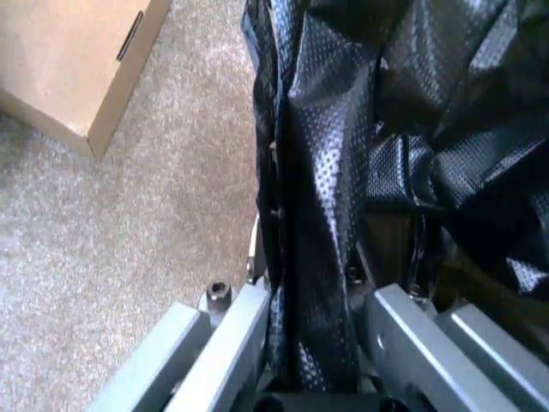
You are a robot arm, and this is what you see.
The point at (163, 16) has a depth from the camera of 34.2 cm.
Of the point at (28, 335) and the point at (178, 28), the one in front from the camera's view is the point at (28, 335).
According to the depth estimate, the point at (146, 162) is 31.2 cm from the camera.
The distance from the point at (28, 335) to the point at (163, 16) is 29.5 cm.
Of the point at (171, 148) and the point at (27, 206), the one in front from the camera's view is the point at (27, 206).
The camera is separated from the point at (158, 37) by 34.3 cm.
